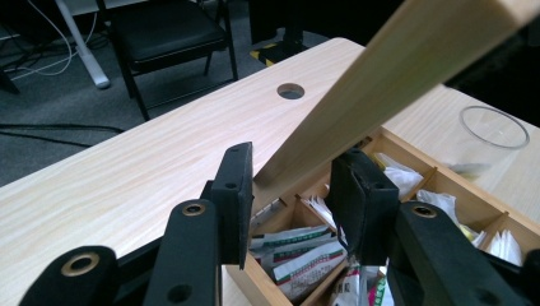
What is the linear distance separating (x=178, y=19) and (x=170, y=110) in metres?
0.429

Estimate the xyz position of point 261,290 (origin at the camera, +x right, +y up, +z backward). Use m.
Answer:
(-0.006, -0.101, -0.203)

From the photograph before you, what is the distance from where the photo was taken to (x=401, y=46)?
0.043 m

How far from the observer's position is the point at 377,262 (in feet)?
0.262

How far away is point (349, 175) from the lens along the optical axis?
8.6 centimetres

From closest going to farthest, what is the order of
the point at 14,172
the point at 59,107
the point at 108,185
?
1. the point at 108,185
2. the point at 14,172
3. the point at 59,107

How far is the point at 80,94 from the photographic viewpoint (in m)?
1.454

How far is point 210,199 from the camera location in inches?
3.05

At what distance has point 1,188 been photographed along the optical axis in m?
0.339

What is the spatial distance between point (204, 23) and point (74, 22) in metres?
0.950

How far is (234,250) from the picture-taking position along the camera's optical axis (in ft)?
0.258

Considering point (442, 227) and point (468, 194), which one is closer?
point (442, 227)

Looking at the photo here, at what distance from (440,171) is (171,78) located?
1.519 metres

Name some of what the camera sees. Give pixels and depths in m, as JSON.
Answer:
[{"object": "raised wooden-framed lid", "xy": [408, 70], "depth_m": 0.045}]

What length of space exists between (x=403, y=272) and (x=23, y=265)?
363 mm

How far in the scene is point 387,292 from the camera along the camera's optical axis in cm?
20.4

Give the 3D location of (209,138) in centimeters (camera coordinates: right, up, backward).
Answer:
(-9.0, 2.2, -41.0)

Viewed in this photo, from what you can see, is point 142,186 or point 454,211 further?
point 142,186
